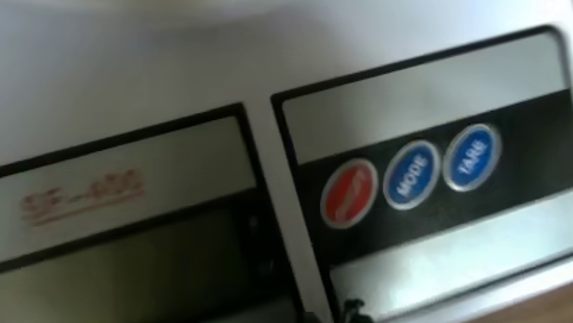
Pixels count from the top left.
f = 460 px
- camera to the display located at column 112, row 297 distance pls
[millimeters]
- Approximately 94 mm.
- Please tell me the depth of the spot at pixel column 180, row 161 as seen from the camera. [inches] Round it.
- Approximately 4 in.
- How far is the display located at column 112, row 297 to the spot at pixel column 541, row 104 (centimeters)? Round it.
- Approximately 10 cm.
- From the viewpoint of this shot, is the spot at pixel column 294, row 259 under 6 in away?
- Yes.
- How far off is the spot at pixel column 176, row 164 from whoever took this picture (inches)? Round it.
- Approximately 4 in.
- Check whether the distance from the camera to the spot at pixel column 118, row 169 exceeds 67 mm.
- Yes.
